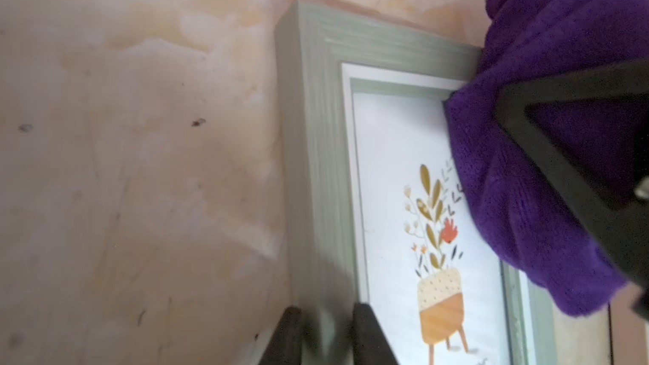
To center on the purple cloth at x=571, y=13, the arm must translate right.
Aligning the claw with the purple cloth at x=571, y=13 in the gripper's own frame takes 9.5 centimeters to the right and 8.5 centimeters up.
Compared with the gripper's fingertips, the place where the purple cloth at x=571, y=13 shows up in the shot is higher.
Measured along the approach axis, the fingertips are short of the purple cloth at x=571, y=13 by 5.8 centimeters.
